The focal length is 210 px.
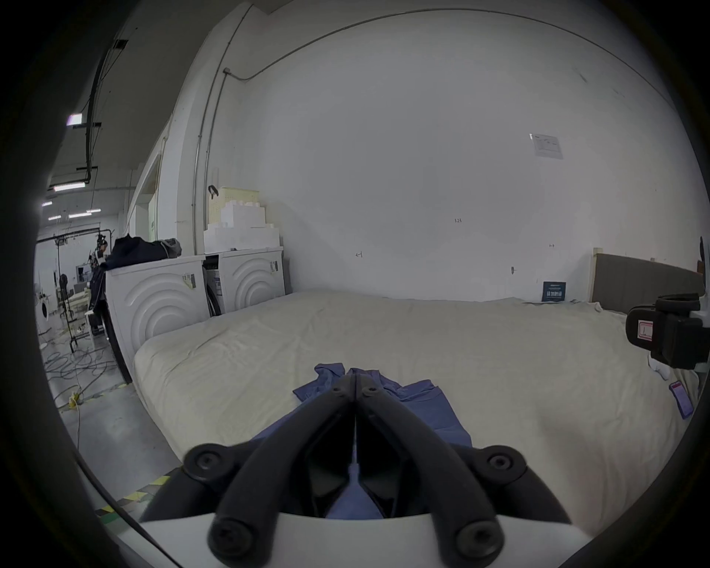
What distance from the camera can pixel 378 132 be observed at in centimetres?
116.3

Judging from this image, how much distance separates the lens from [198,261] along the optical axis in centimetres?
89.7

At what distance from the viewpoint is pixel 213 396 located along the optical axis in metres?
0.373

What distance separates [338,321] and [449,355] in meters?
0.470

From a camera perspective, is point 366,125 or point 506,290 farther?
point 366,125

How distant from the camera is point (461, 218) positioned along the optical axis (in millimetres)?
1080

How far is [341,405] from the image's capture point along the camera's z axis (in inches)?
3.11

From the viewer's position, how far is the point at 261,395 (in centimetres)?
40.1

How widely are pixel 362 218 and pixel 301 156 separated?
766 millimetres

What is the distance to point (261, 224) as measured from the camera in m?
1.384

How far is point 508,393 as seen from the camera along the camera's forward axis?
33.9cm

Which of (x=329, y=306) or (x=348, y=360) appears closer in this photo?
(x=348, y=360)

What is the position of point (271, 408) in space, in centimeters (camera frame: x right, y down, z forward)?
(-17.4, 25.8, 36.5)

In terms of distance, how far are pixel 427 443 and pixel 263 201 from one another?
6.610ft

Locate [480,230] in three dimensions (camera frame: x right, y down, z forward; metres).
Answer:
(0.717, -0.314, 1.044)

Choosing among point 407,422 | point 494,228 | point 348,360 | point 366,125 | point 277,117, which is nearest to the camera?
point 407,422

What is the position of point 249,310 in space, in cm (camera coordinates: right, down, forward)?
(-56.4, 13.8, 101.6)

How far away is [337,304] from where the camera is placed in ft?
3.629

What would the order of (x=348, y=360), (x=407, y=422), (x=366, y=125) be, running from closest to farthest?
(x=407, y=422) < (x=348, y=360) < (x=366, y=125)

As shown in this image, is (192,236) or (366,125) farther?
(192,236)

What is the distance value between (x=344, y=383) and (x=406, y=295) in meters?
1.244

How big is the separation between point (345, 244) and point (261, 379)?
1100 mm

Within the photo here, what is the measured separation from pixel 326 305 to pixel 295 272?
0.684m
